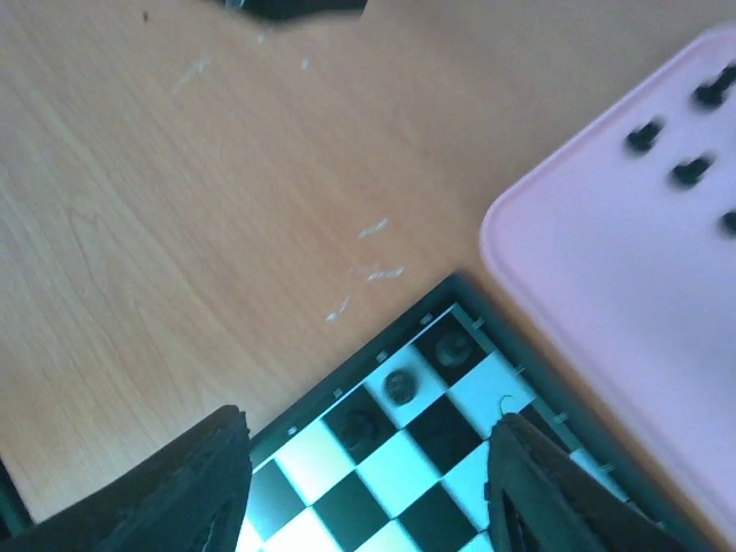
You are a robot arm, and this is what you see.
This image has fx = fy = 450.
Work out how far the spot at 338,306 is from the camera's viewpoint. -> 10.7 inches
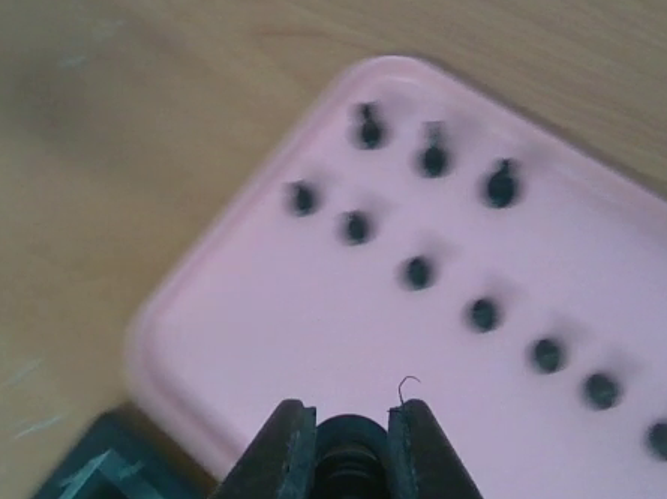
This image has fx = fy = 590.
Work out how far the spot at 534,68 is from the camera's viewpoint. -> 12.4 inches
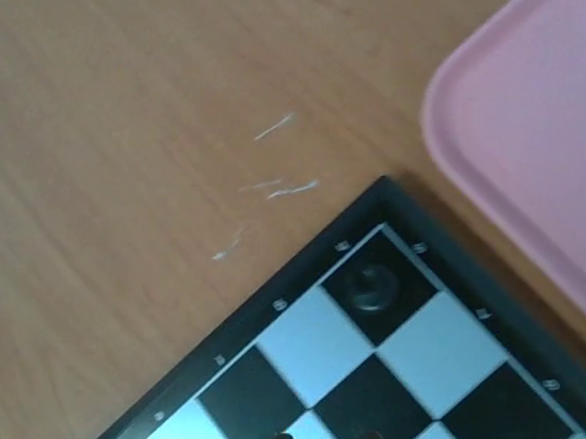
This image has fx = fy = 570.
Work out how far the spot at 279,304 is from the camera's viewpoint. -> 8.3 inches
